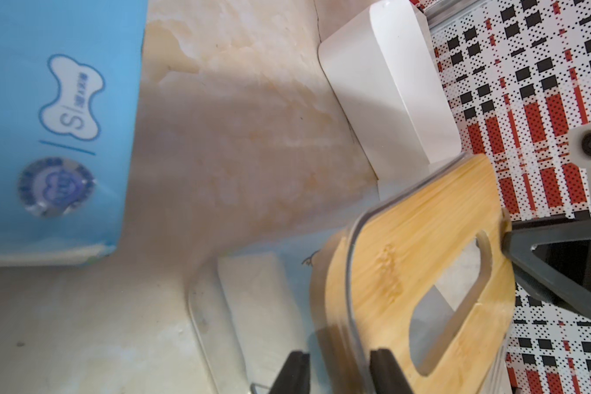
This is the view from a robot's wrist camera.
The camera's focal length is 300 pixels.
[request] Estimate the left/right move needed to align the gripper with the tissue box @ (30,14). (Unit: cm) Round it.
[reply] Probably 8 cm left.
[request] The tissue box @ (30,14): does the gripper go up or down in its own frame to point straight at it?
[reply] Shift up.
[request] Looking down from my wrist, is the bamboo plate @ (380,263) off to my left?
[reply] Nope
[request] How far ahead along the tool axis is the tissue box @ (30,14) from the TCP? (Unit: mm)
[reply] That'd be 30 mm.
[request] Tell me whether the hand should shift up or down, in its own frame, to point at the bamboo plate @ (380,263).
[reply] Move the gripper up.
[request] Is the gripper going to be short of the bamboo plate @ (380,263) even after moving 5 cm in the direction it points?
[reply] Nope
